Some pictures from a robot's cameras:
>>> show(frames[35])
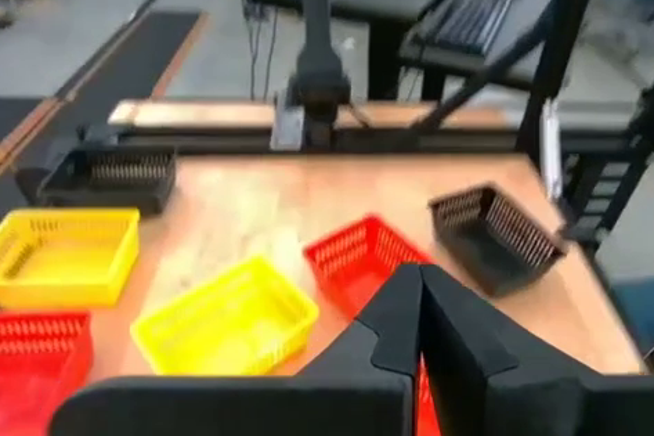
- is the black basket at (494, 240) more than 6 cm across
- Yep
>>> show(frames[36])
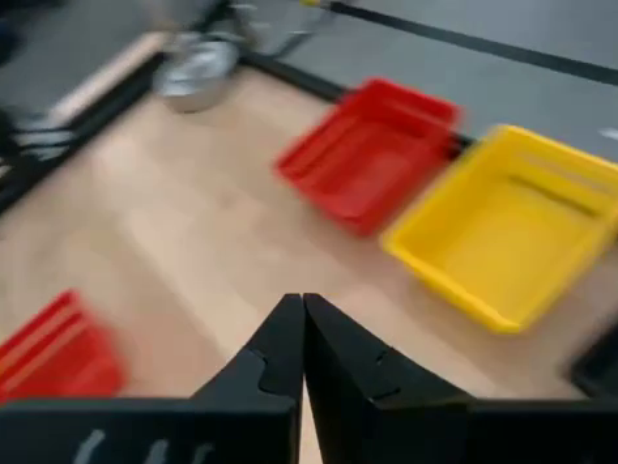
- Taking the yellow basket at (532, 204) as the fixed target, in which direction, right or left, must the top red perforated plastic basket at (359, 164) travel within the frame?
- Right
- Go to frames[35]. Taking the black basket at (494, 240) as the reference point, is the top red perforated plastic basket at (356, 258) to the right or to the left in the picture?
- Left
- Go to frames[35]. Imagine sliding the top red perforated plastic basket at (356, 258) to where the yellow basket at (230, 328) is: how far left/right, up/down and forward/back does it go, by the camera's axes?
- 13.6 cm to the left, 6.9 cm down, 8.3 cm back
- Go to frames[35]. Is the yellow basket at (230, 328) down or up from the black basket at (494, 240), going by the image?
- Down
